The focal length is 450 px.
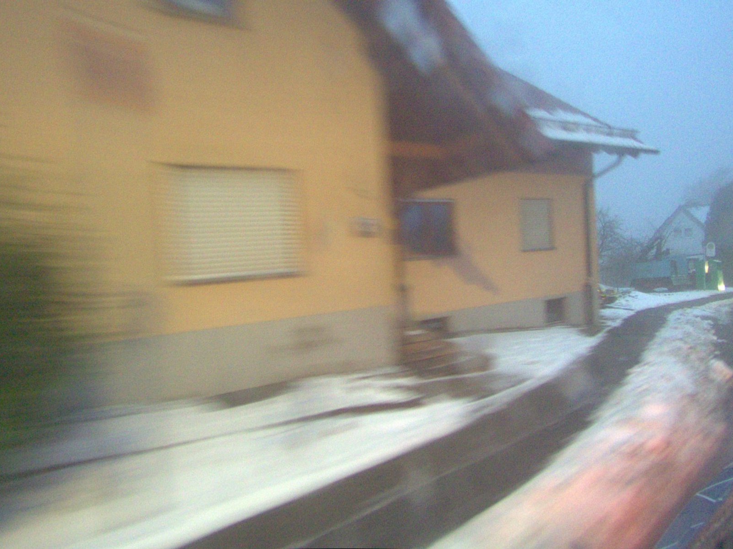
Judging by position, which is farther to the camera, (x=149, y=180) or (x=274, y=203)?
(x=274, y=203)

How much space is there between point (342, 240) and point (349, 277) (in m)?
0.47

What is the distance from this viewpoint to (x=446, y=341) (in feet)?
29.4

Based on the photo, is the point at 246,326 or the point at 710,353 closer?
the point at 246,326

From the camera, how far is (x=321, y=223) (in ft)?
18.5

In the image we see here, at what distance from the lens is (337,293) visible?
5737 millimetres

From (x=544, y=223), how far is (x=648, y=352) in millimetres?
4422

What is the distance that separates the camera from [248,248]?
17.0 feet

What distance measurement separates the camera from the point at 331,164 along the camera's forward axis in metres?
5.68

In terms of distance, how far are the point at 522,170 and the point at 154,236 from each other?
9.02 m

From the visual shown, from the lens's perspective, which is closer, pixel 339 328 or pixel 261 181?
pixel 261 181

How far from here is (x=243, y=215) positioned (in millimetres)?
5170

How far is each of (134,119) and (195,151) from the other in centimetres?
239

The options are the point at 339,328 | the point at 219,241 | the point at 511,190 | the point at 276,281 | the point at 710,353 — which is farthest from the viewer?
the point at 511,190

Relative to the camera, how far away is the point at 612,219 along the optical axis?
32.4 meters

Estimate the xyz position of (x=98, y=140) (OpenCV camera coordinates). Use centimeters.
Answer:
(-264, -127, 434)

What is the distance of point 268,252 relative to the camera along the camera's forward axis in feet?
17.6

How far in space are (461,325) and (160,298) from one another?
694 cm

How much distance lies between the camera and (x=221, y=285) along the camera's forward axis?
5.00m

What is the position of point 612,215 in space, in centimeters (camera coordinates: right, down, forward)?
(1711, -397, 3246)

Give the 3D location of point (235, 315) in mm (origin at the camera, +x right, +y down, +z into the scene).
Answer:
(-1481, 445, 5073)

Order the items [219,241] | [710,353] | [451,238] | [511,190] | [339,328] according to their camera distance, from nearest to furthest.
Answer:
[219,241] < [339,328] < [710,353] < [451,238] < [511,190]

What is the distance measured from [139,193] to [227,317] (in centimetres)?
155
